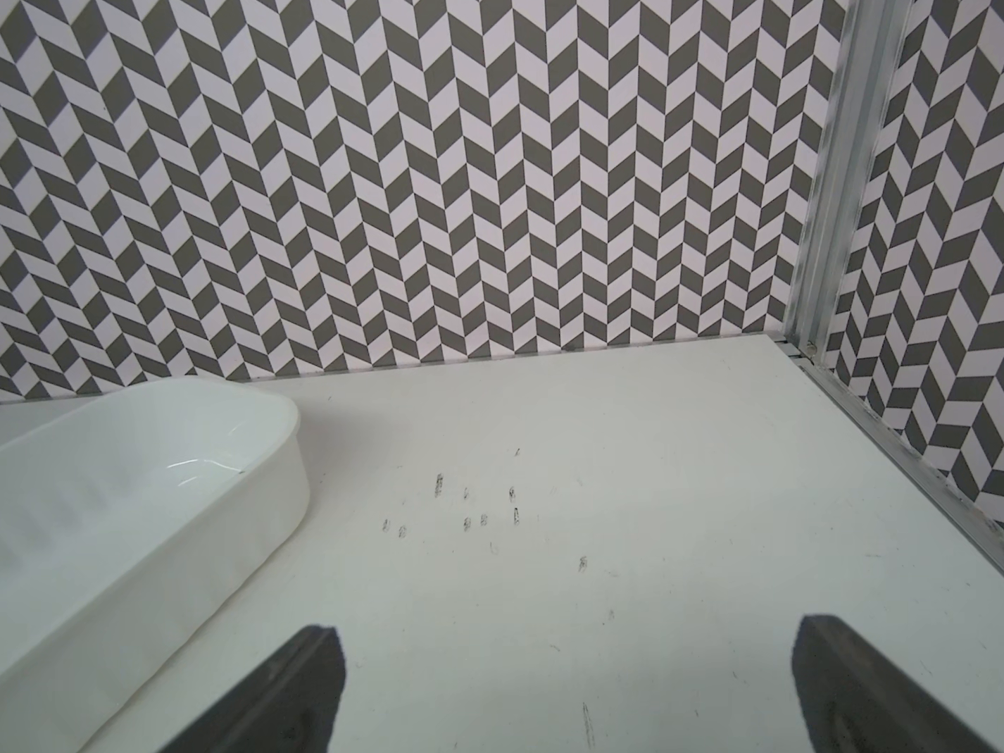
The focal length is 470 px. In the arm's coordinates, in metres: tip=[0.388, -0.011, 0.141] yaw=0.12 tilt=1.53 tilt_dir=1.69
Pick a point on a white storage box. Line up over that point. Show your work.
White storage box: pixel (26, 583)
Spot straight below the gripper: below the image
Offset right in the image ≈ -0.299 m
Offset up in the image ≈ 0.121 m
Image right, in the arm's axes = (cos(yaw), sin(yaw)) = (cos(0.12), sin(0.12)) = (0.993, 0.120)
Image up, in the arm's axes = (-sin(yaw), cos(yaw)) = (-0.120, 0.993)
Move = offset right × image right + offset up × image up = -0.299 × (0.993, 0.120) + 0.121 × (-0.120, 0.993) = (-0.311, 0.084) m
Goal = tip + move = (0.388, -0.011) + (-0.311, 0.084) = (0.077, 0.073) m
Length of the move = √((-0.311)² + 0.084²) = 0.322 m
Lined up before moving (within 0.02 m)? 0.322 ≥ 0.02, so no
